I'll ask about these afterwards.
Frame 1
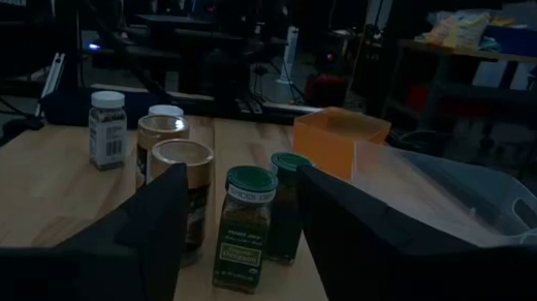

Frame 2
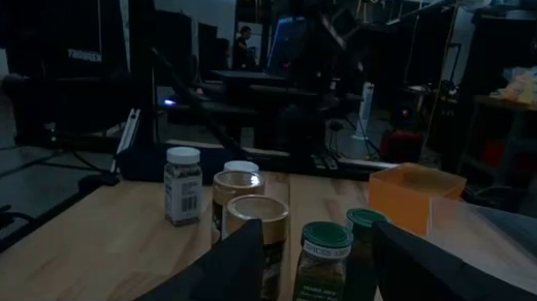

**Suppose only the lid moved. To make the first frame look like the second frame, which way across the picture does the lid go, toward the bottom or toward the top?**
toward the bottom

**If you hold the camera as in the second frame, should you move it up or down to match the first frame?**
down

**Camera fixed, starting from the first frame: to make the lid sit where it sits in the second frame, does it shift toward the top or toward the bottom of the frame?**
toward the bottom

